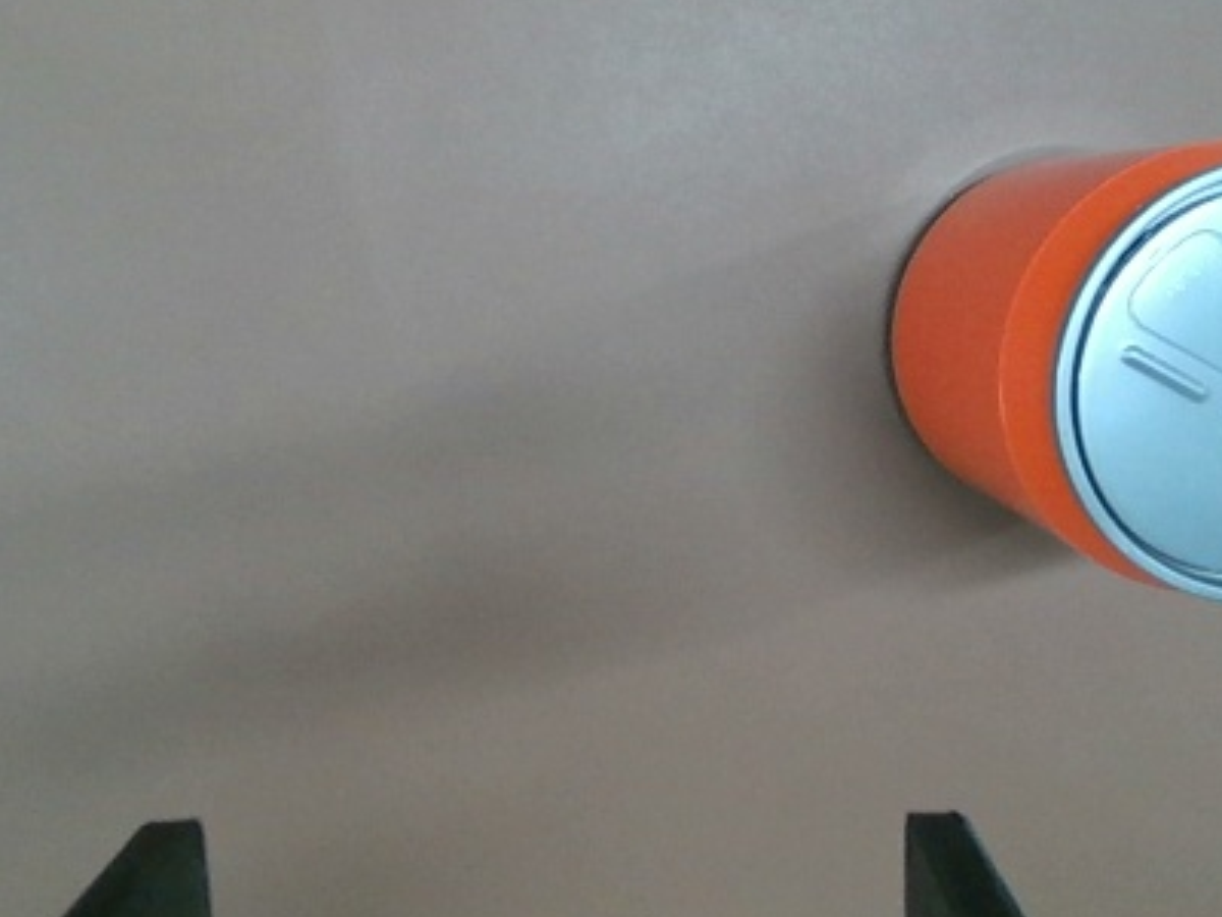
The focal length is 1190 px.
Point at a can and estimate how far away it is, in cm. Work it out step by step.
Location: (1211, 359)
Edge pixels: (1192, 145), (1192, 591)
Size in pixels = 591 - 145 = 446 px
Real size ~ 16.7 cm
Depth = focal length * real size / size in pixels = 1190 * 16.7 / 446 = 44.6 cm
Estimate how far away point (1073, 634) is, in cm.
65.7
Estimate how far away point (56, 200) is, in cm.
59.6
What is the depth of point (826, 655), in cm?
65.3
